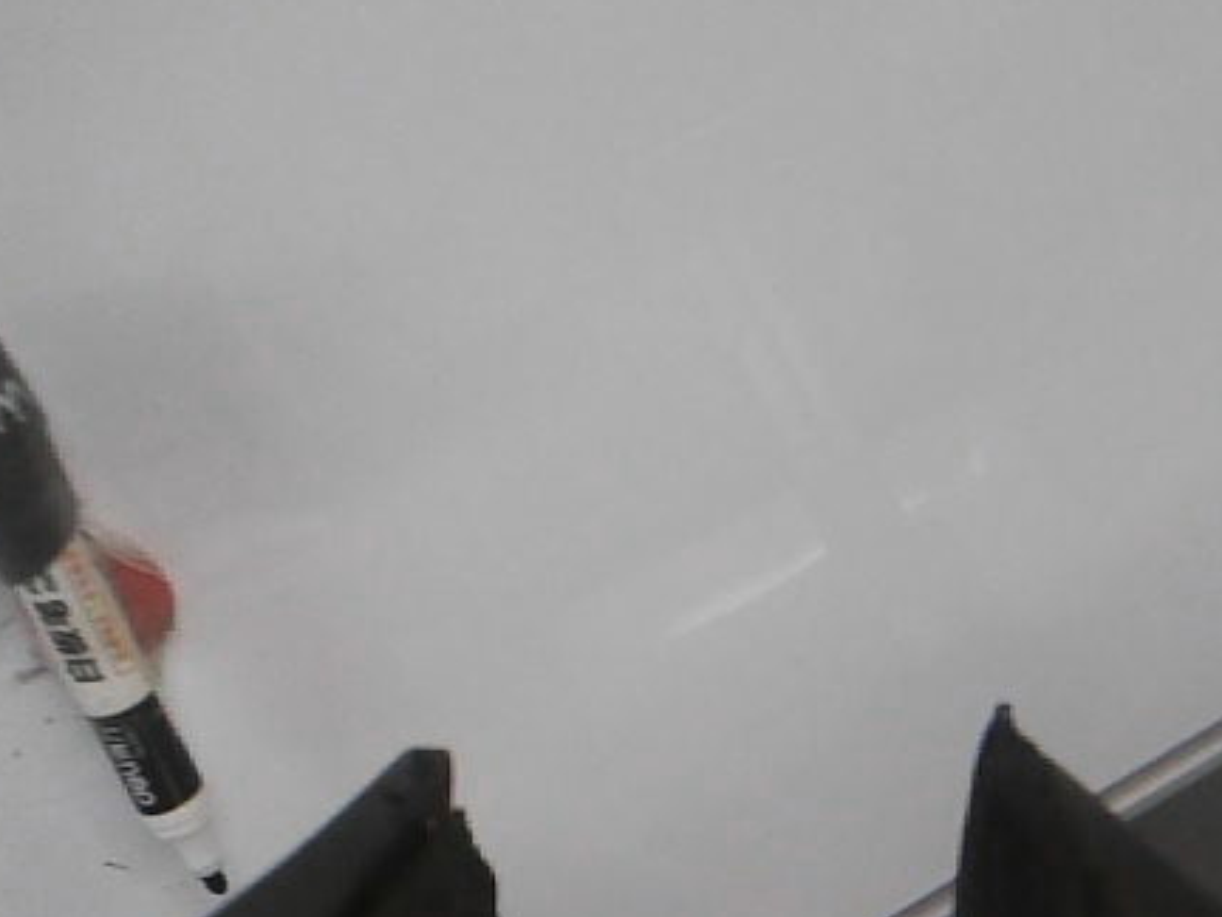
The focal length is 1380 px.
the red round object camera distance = 0.297 metres
